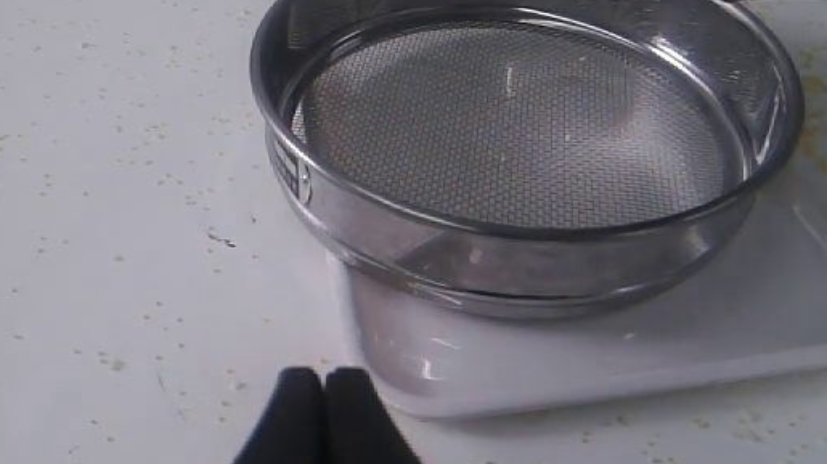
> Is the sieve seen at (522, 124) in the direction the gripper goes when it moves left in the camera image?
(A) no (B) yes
A
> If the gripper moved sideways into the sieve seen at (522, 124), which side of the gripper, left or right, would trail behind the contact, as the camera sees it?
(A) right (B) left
B
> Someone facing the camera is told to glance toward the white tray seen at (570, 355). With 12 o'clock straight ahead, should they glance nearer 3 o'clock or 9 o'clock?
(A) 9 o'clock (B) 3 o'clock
A
